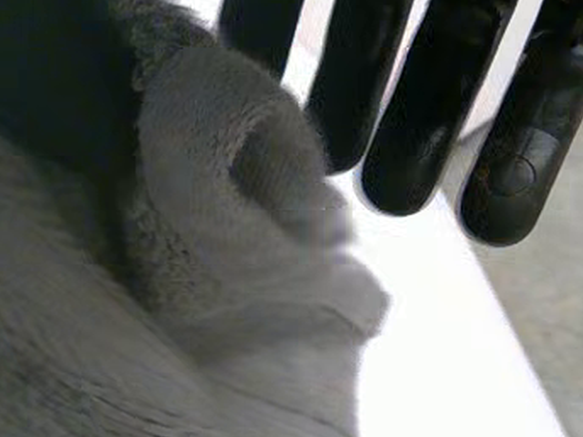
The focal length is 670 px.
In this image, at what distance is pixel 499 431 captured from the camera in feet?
1.707

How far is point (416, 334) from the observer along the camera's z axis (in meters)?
0.512

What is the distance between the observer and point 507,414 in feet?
1.830

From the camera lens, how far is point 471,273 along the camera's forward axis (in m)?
0.728

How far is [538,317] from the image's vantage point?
709 millimetres

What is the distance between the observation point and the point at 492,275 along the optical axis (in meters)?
0.765

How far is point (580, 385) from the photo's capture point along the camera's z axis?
64.9 cm

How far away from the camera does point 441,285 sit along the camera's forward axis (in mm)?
628

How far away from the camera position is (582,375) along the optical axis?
0.652 meters
